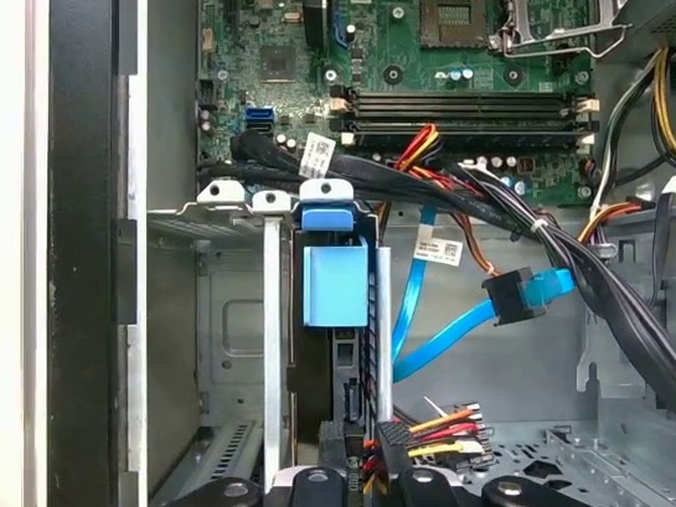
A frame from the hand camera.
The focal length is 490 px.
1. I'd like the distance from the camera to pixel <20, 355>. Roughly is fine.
0.31 meters
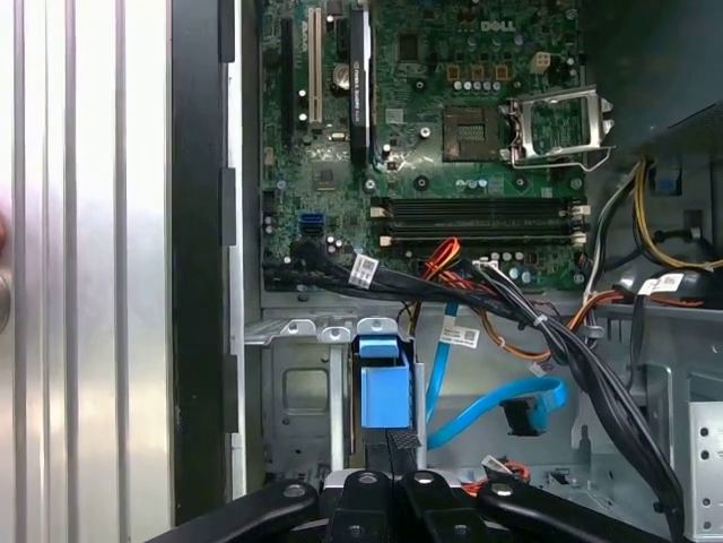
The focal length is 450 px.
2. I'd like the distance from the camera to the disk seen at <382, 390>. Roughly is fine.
0.20 meters
